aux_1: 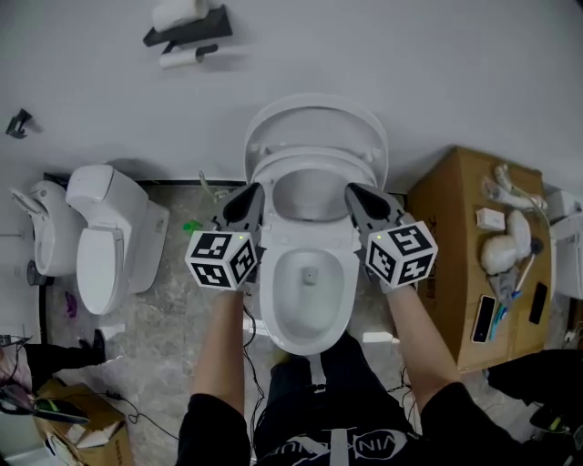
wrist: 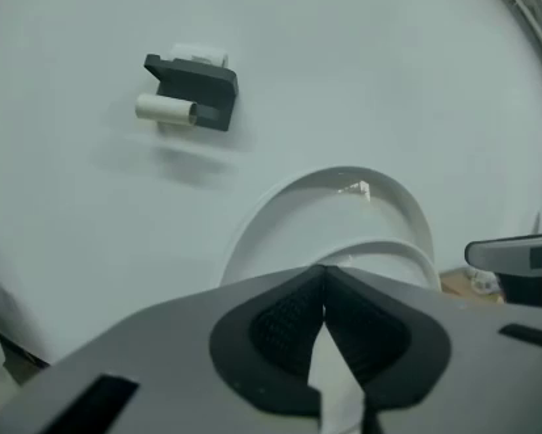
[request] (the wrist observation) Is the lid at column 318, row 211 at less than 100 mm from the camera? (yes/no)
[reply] No
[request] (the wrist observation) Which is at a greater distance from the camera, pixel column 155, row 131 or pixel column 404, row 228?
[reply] Pixel column 155, row 131
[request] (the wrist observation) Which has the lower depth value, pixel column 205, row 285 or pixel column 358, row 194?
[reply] Pixel column 358, row 194
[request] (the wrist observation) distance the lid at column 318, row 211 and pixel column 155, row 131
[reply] 372 mm
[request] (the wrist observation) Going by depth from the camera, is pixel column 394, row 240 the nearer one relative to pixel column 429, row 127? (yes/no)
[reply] Yes
